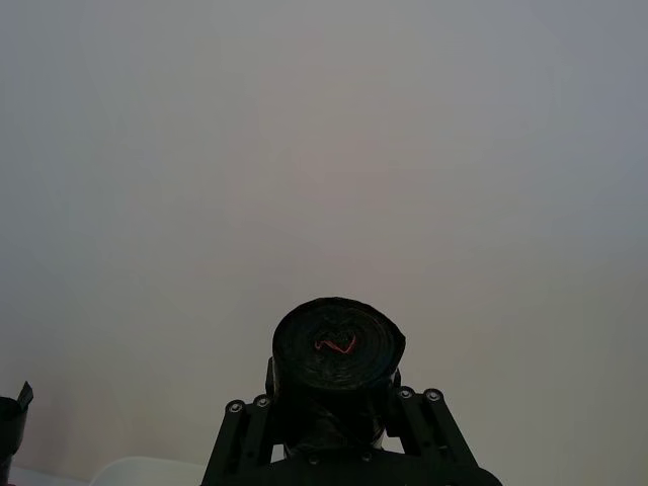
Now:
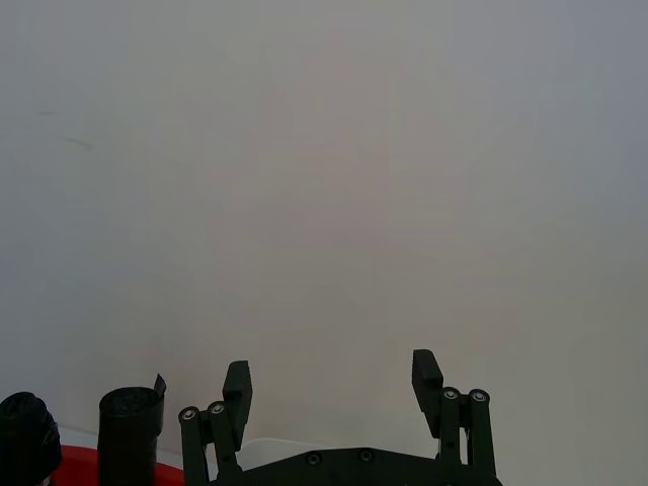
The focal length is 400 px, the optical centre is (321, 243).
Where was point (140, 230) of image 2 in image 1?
[29, 216]
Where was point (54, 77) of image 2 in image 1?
out of view
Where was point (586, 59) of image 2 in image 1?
[496, 115]
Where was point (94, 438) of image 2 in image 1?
out of view
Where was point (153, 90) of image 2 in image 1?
[64, 66]
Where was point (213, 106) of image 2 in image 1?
[131, 96]
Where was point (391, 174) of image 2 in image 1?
[310, 194]
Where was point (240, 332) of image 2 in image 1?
[134, 339]
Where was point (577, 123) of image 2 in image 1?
[484, 171]
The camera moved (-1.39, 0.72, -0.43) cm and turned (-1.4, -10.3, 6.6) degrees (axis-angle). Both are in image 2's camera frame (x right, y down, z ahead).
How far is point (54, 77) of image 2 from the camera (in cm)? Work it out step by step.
Match in image 1: out of view, so can't triangulate
Depth by eye ≈ 38.1 cm
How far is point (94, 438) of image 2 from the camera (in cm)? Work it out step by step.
Match in image 1: out of view, so can't triangulate
Depth by eye ≈ 48.7 cm
